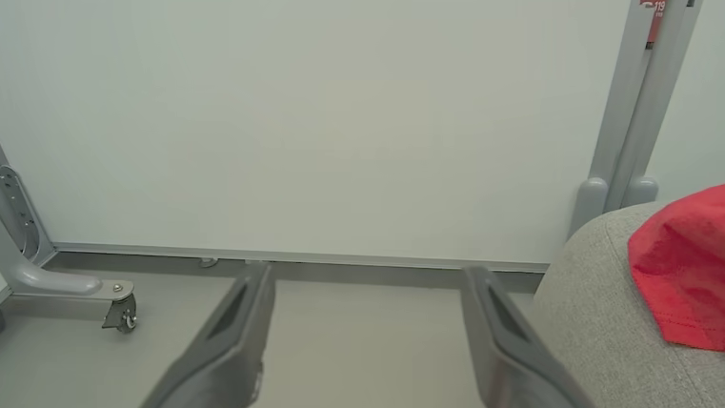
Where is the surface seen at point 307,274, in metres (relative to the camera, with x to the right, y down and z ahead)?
(-0.113, 0.142, 0.941)

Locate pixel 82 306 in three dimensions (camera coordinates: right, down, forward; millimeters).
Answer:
(-551, 198, 875)

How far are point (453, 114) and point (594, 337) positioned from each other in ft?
1.399

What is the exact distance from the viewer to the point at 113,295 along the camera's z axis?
78.3 centimetres

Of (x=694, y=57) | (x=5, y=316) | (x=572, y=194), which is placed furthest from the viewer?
(x=5, y=316)

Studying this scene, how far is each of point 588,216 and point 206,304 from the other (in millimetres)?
684

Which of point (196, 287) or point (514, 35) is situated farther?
point (196, 287)

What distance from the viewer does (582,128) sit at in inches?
27.10

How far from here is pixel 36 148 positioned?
81.9 cm

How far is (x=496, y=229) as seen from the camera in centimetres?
77.8

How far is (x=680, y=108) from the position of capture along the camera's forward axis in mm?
661

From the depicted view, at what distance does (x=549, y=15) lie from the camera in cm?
63.2

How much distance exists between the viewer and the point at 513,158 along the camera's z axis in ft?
2.367

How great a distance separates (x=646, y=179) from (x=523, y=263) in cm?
22.2

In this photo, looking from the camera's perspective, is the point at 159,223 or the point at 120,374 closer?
the point at 120,374

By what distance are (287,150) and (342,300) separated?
0.970 feet

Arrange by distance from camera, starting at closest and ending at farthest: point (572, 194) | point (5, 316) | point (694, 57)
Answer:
point (694, 57) → point (572, 194) → point (5, 316)

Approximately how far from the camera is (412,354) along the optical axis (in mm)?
732

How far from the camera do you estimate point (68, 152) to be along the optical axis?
0.816m

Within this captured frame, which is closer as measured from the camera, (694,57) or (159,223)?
(694,57)

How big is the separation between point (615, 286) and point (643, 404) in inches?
4.13

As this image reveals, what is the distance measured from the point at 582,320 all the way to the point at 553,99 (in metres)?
0.393

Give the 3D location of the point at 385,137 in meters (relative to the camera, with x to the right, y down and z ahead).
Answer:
(0.035, -0.099, 0.732)
